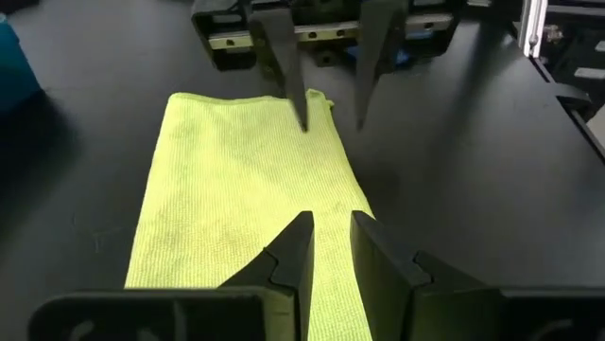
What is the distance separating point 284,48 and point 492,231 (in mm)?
186

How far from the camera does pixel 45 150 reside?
255mm

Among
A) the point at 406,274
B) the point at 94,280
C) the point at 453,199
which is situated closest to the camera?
the point at 406,274

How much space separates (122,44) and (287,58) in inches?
11.92

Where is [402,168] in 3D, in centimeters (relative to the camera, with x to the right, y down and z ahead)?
(7.9, -0.4, 24.9)

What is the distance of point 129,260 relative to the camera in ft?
0.622

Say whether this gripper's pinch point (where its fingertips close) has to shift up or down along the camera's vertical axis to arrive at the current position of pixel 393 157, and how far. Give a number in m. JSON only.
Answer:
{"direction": "up", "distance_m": 0.032}

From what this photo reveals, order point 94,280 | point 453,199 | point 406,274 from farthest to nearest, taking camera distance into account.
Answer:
1. point 453,199
2. point 94,280
3. point 406,274

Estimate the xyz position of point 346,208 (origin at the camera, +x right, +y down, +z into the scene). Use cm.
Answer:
(3.0, 2.5, 21.9)

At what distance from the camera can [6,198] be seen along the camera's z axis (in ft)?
0.726

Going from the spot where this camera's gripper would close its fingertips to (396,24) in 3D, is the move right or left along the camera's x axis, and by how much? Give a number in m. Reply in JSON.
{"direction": "right", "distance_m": 0.048}

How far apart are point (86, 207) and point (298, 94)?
0.171 meters

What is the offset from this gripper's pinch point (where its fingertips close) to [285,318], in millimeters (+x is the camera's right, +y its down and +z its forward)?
(-13, 3, -64)

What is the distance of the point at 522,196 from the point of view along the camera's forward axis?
0.231 metres

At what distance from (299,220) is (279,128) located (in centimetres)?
18.7

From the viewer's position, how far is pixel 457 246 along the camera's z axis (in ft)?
0.661

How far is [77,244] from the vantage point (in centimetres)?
19.7

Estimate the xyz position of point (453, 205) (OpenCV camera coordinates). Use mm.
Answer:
(110, 23, 225)

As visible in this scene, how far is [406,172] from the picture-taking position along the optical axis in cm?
24.6

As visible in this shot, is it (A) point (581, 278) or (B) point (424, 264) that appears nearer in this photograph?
(B) point (424, 264)

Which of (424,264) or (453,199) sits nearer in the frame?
(424,264)

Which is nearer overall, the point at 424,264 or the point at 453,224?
the point at 424,264

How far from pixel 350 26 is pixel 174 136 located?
16.7cm

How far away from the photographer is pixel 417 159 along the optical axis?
256mm

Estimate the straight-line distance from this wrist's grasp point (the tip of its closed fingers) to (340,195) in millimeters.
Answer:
118

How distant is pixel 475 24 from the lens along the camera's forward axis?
17.29 inches

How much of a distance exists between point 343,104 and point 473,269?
0.184 m
